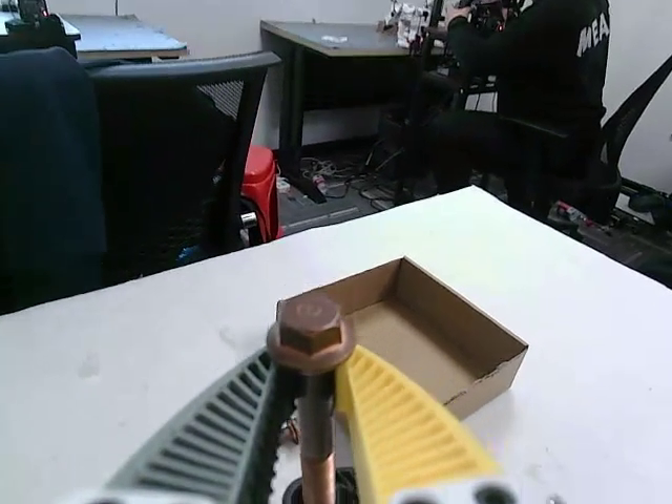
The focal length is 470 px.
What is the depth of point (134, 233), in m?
0.700
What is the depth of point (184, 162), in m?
0.680
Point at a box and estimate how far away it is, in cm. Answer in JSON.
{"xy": [410, 317], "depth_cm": 47.8}
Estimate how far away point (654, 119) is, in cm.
236.0
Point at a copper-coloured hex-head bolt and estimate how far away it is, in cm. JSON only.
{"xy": [311, 338], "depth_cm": 10.9}
